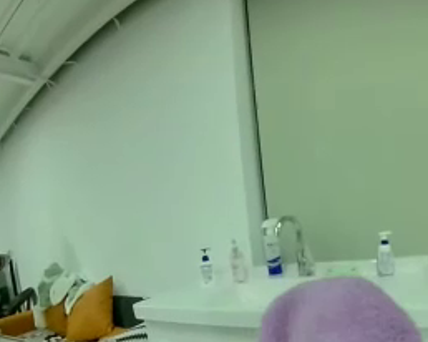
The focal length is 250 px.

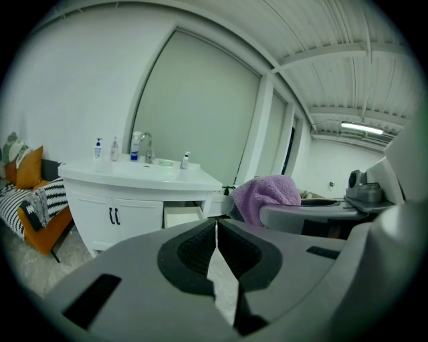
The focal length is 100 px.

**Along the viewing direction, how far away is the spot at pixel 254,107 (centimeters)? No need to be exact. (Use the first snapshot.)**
141

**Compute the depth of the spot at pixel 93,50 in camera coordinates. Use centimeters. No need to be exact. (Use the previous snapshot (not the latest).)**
218

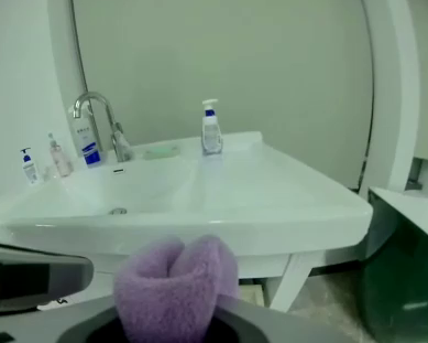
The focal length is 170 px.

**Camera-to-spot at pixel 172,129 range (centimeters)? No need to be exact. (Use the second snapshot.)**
101

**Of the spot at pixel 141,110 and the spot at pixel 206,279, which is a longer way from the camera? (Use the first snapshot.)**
spot at pixel 141,110

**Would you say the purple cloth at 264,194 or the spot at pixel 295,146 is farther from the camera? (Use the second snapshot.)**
spot at pixel 295,146

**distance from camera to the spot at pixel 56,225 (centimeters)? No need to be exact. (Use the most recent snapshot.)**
15

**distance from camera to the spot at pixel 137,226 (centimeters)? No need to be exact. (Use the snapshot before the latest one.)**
50

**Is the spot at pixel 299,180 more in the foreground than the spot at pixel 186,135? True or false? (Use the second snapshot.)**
False.

